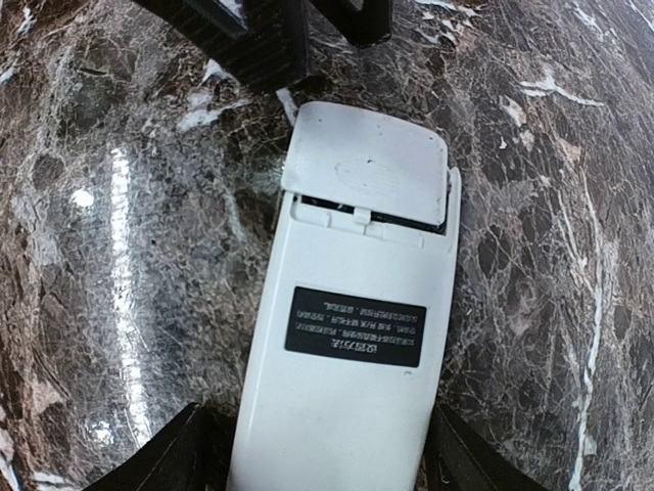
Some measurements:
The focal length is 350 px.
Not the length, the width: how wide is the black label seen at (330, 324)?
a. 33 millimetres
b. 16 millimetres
b.
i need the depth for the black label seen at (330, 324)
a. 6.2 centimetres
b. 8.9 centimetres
b.
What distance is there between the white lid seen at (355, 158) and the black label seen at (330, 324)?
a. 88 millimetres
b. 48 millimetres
b.
